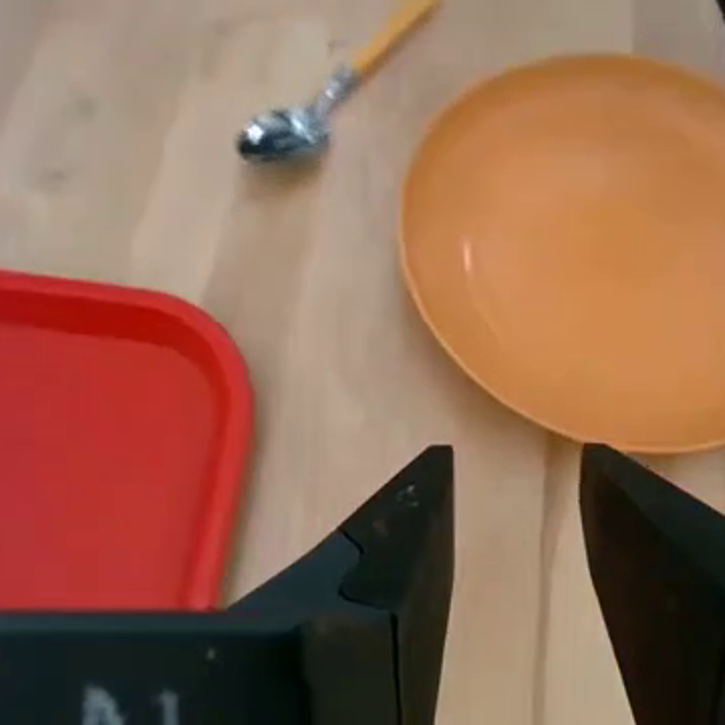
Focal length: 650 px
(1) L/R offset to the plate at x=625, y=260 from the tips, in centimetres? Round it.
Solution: right by 9 cm
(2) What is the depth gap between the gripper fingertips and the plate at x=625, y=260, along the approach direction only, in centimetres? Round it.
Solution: around 29 cm
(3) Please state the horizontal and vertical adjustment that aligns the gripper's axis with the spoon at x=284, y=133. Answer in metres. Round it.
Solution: left by 0.11 m, up by 0.05 m
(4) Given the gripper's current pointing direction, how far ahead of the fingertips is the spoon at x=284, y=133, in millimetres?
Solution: around 299 mm
